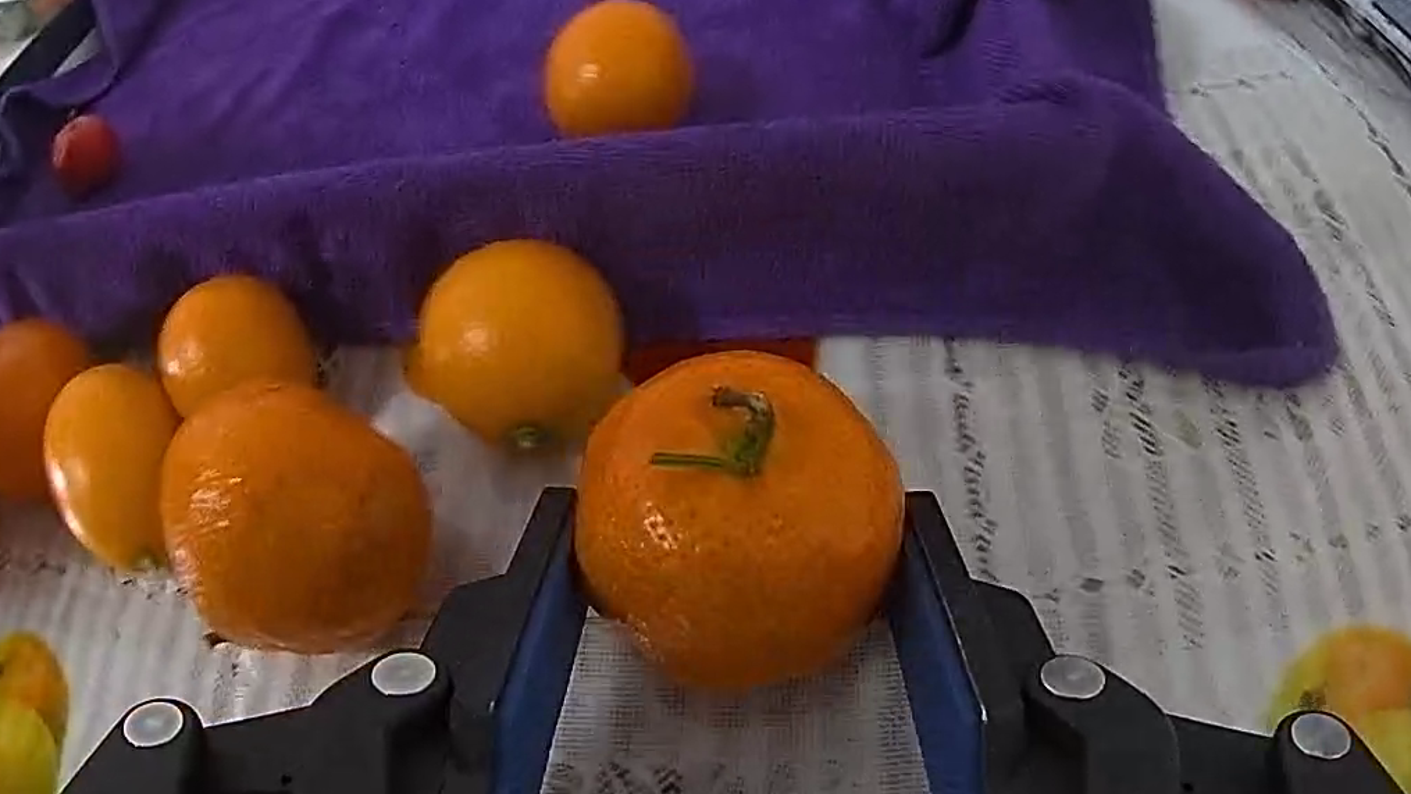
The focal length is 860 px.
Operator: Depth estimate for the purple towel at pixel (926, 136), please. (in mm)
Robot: ~129 mm
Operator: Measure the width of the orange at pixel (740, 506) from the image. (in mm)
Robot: ~42 mm
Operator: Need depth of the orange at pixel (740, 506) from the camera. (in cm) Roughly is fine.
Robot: ~10 cm
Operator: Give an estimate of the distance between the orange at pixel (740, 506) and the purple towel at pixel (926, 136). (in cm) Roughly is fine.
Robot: ~7 cm
